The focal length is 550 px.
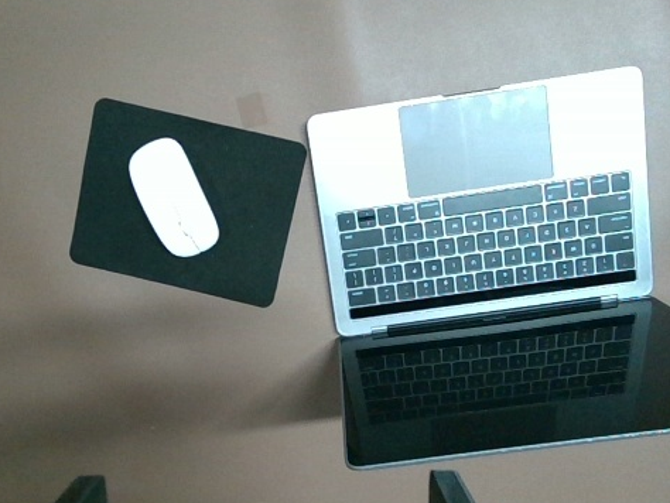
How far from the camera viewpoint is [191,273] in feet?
1.731

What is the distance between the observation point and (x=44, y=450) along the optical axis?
54.6cm

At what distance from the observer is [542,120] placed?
511 millimetres

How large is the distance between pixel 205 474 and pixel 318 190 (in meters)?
0.313

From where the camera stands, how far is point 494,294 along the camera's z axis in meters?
0.527

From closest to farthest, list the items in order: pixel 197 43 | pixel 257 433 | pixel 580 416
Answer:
pixel 580 416 → pixel 197 43 → pixel 257 433

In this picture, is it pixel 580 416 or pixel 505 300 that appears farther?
pixel 505 300

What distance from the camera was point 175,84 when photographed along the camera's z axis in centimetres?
51.0

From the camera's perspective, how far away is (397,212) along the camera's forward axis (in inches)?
20.39

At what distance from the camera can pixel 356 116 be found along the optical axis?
0.509 meters

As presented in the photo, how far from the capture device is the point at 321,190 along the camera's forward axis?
1.692ft

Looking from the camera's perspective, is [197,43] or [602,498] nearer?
[197,43]

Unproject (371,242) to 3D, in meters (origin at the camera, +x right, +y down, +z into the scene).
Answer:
(0.033, -0.008, 0.521)

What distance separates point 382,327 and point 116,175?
0.964 ft

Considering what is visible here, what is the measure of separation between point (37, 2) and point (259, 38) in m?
0.210

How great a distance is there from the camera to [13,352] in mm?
535

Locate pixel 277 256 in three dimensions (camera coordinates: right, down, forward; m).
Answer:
(-0.056, 0.005, 0.527)

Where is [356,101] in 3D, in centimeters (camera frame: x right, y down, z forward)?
(1.9, -13.8, 51.3)

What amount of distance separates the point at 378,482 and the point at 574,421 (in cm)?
26.3

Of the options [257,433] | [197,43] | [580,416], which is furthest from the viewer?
[257,433]

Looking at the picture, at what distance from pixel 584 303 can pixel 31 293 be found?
540 mm

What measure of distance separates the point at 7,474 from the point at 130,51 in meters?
0.452
